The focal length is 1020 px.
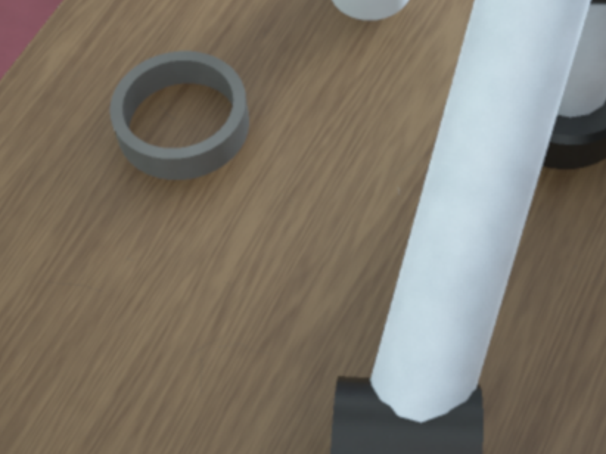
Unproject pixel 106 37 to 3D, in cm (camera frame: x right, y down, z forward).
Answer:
(-14.5, -14.0, 77.0)

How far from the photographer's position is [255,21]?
771 millimetres

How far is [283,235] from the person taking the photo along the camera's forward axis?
0.669 meters

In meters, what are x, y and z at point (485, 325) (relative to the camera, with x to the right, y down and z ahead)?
(0.091, 0.049, 0.510)

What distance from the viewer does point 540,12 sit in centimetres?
48.5

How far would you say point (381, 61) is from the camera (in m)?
0.744

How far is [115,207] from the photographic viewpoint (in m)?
0.688

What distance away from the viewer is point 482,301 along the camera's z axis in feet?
1.655

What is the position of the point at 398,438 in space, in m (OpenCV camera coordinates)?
(0.048, 0.105, 0.504)

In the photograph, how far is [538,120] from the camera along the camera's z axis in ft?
1.627

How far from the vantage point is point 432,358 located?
50.4 centimetres

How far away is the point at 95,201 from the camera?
2.268ft
